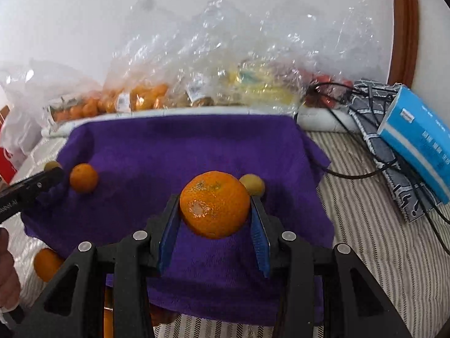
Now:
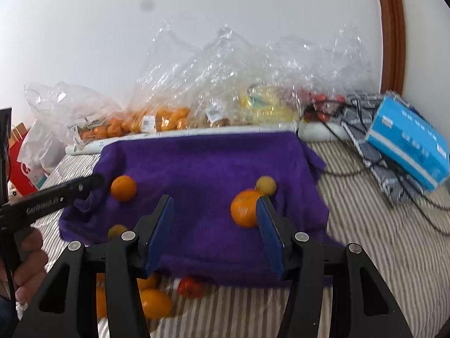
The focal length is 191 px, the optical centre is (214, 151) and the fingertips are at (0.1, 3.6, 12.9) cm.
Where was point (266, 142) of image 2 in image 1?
[257, 128]
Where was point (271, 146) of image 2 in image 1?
[263, 134]
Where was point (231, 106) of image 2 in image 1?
[216, 82]
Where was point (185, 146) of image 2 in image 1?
[159, 128]
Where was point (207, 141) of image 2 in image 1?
[184, 124]
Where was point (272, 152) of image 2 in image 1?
[263, 140]
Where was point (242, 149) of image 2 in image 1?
[226, 134]
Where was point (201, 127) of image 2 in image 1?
[180, 107]
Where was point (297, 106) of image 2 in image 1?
[297, 84]
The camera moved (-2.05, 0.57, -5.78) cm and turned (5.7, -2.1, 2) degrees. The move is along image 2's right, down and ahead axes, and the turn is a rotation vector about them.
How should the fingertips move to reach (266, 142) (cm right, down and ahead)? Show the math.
Match in image 1: (257, 128)
Lens distortion: small
Corrected for the turn = (257, 128) rotated by (-5.7, 2.1, -2) degrees = (264, 145)
Parallax in y = 145 - 142 = 3 px, too small to triangulate
Estimated depth ≈ 28.2 cm
Right of the camera ≈ 7.9 cm
Down from the camera ≈ -1.3 cm
Offset = (right, down, depth) - fingertips = (7.9, -1.3, 28.2) - (0.1, 3.6, 12.9) = (7.8, -4.9, 15.3) cm
Between the fingers? no
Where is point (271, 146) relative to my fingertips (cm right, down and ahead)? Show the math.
Match in image 1: (263, 134)
Lens distortion: small
Corrected for the turn = (263, 134) rotated by (-5.7, 2.1, -2) degrees = (270, 151)
Parallax in y = 151 - 146 = 5 px, too small to triangulate
Estimated depth ≈ 27.8 cm
Right of the camera ≈ 8.6 cm
Down from the camera ≈ -0.6 cm
Offset = (right, down, depth) - fingertips = (8.6, -0.6, 27.8) - (0.1, 3.6, 12.9) = (8.5, -4.2, 14.9) cm
Between the fingers? no
